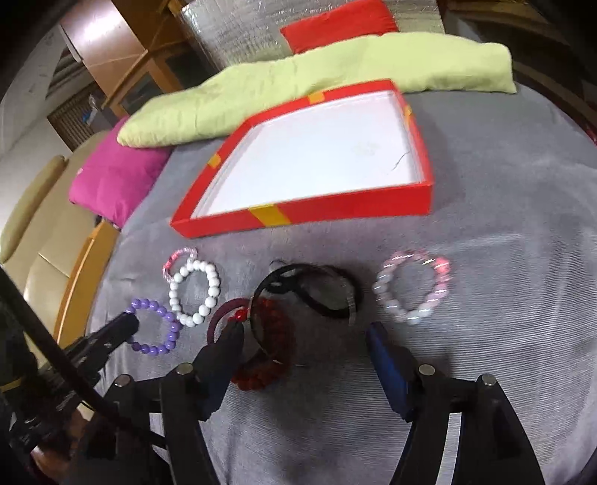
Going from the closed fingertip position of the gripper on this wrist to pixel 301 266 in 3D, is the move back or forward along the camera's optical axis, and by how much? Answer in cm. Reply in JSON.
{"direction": "forward", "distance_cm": 2.7}

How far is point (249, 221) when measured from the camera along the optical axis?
7.77 inches

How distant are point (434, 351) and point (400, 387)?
0.160ft

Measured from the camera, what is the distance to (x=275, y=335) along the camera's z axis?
5.43 inches

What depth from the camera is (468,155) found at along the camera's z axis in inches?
6.25

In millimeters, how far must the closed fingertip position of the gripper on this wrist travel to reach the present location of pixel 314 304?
17

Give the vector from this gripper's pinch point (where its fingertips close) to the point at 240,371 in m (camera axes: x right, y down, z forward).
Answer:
(-0.042, 0.035, 0.006)

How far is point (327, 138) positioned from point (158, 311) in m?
0.268

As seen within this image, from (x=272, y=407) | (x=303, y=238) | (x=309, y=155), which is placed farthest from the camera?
(x=309, y=155)

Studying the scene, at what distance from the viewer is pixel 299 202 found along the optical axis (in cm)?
16.5

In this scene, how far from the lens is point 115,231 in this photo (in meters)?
0.422

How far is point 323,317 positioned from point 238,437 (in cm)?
10.2

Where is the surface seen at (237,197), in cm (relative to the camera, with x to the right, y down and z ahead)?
(-7.3, -7.4, 24.4)

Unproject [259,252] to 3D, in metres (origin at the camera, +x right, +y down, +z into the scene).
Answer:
(-0.036, -0.009, 0.190)

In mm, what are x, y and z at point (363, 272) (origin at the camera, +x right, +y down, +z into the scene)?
(39, 6, 144)

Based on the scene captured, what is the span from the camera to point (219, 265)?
0.202m

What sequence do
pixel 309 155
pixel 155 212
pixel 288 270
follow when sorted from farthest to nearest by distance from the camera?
pixel 155 212, pixel 309 155, pixel 288 270

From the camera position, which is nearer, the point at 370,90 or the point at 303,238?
the point at 303,238

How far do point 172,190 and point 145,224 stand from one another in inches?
3.30

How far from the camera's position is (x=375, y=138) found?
0.692 feet

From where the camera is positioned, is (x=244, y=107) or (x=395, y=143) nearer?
(x=395, y=143)

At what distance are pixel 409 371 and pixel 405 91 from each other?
0.388 metres

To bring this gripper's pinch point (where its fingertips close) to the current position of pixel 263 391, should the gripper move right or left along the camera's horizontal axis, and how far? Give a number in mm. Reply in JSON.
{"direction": "left", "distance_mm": 26}

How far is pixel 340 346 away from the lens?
126 millimetres

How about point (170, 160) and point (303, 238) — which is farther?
point (170, 160)

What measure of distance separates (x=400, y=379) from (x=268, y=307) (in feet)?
0.328

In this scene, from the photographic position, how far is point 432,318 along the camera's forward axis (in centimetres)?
11.2
